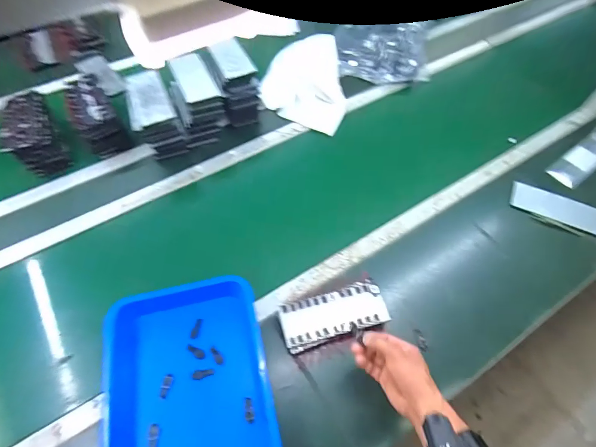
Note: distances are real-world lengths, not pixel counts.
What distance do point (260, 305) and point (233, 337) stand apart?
83mm

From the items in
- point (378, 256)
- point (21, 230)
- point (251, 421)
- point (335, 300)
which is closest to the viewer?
point (251, 421)

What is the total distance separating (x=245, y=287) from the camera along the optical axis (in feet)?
2.221

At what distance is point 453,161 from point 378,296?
0.706 meters

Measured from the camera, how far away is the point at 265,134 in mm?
977

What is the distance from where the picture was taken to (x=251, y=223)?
2.974 feet

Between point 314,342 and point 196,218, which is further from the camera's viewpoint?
point 196,218

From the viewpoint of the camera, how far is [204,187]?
2.771 ft

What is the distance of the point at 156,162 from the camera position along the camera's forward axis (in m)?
0.877

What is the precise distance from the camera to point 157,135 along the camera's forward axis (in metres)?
0.866

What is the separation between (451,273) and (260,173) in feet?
1.896

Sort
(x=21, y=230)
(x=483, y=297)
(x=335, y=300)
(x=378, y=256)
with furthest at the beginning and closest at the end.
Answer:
1. (x=378, y=256)
2. (x=483, y=297)
3. (x=21, y=230)
4. (x=335, y=300)

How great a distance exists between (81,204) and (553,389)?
173.8 cm

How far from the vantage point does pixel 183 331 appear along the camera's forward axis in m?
0.657

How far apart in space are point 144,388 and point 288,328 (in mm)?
270

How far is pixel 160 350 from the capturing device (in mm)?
637

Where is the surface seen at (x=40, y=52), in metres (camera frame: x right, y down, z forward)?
(-0.828, -0.548, 1.107)

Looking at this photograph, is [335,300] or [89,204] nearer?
[335,300]

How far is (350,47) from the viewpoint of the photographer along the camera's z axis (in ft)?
3.548

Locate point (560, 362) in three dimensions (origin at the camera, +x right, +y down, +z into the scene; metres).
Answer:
(1.018, 0.540, 1.372)

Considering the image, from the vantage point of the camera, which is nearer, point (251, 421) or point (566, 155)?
point (251, 421)

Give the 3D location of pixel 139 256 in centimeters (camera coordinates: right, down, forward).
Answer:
(-35.7, 7.3, 77.9)

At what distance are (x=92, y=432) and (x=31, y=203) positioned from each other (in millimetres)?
524
